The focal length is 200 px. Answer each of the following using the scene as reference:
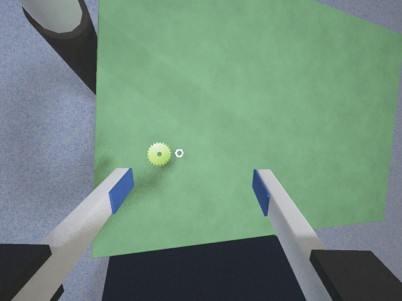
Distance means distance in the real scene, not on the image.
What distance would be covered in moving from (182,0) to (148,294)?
85.4 centimetres

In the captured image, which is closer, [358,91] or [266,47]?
[266,47]

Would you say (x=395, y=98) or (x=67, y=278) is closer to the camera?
(x=395, y=98)

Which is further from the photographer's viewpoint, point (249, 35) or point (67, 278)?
point (67, 278)

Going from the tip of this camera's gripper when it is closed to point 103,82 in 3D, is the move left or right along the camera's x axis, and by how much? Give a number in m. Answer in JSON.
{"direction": "left", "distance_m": 0.170}

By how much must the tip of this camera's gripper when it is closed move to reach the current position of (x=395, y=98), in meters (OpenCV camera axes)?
(0.633, -0.188, 0.485)

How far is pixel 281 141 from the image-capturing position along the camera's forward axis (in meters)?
0.499

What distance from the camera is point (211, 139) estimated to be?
0.435 metres

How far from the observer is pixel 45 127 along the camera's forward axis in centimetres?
104.7

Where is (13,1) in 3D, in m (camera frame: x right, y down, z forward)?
(-0.922, -0.734, 0.967)

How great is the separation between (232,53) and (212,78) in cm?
7.6

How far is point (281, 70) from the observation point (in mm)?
484

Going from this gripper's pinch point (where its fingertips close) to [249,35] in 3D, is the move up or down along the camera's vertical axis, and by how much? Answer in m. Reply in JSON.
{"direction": "up", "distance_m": 0.283}

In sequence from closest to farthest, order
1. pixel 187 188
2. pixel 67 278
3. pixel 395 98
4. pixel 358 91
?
1. pixel 187 188
2. pixel 358 91
3. pixel 395 98
4. pixel 67 278

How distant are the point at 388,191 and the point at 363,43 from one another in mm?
2251

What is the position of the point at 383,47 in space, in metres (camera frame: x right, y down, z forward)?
(0.557, -0.313, 0.600)

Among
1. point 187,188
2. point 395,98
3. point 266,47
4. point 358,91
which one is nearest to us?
point 187,188

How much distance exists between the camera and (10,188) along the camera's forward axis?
3.332ft

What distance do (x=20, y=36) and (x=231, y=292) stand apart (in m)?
1.507

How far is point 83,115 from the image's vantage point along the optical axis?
1.101 metres

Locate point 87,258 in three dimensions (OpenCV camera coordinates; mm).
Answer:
(-669, 639, 1160)

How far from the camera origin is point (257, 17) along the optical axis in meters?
0.451

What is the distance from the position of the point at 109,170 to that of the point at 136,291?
0.553 meters

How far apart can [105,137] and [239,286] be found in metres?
0.727

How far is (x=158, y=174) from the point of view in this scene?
1.319 ft

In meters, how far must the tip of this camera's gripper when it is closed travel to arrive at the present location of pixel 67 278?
1.433

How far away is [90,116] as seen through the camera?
1112 millimetres
